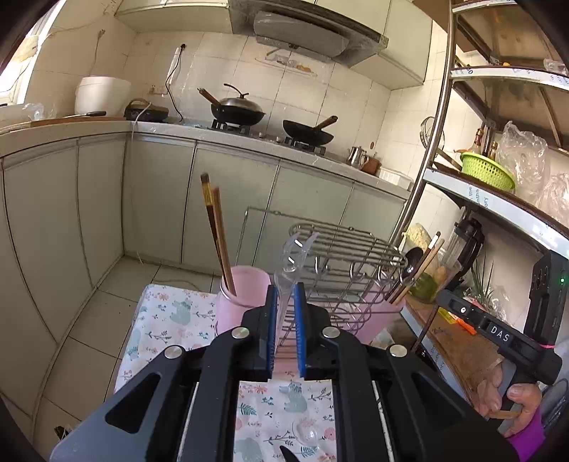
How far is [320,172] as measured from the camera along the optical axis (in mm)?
1013

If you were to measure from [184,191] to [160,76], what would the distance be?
3.306 feet

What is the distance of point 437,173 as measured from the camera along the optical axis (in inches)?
20.67

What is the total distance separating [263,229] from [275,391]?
0.879 meters

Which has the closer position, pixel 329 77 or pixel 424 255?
pixel 424 255

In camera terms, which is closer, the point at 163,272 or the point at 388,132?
the point at 163,272

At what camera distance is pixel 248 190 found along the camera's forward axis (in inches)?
39.39

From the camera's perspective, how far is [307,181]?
102.5cm

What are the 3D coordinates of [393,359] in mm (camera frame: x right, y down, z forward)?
(39, 44, 62)

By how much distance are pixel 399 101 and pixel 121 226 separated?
200.7cm

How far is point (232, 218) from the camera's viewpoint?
105.0 centimetres

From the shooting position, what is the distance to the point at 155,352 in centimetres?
26.0

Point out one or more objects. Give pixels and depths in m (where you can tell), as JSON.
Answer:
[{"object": "smooth pink cup", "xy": [242, 299], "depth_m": 0.224}, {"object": "wire rack", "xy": [349, 245]}, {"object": "clear plastic fork", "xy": [297, 249]}, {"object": "floral cloth", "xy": [171, 320], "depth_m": 0.324}]

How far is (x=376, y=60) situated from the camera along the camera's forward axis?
3.142ft

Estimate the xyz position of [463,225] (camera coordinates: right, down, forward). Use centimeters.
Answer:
(67.1, -3.5, 62.1)

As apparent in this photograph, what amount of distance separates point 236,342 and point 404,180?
1.270 m

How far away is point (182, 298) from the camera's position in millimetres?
379

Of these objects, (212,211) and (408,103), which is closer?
(212,211)
